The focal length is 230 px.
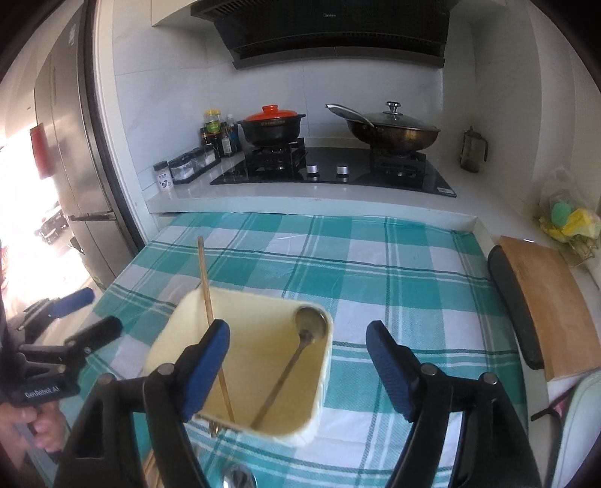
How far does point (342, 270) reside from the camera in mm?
422

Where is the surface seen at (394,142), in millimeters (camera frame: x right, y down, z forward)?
(280, -339, 560)

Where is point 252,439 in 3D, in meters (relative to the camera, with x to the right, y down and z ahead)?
(-0.053, 0.215, 0.210)

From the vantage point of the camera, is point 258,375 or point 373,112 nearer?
point 258,375

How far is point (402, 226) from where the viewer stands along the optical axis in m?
0.503

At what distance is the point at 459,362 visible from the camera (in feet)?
0.813

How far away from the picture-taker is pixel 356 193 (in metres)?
0.549

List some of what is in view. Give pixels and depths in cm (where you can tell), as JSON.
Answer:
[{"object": "yellow bin", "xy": [243, 361], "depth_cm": 28.7}, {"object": "spoon", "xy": [301, 347]}, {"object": "stove", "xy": [334, 171], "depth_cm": 66.0}]

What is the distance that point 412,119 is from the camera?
1.885ft

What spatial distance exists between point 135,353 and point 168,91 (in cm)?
94.0

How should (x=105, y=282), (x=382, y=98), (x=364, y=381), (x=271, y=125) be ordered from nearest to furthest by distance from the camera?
(x=364, y=381) < (x=271, y=125) < (x=382, y=98) < (x=105, y=282)

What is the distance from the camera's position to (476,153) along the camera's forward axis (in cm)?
65.3

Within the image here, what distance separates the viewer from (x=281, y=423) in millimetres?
226

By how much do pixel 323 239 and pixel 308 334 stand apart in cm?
30.6

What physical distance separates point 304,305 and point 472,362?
10.80 inches

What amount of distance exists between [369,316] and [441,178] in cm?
56.1

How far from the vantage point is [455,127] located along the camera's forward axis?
2.357ft

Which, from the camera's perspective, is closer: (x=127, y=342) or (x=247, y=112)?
(x=127, y=342)
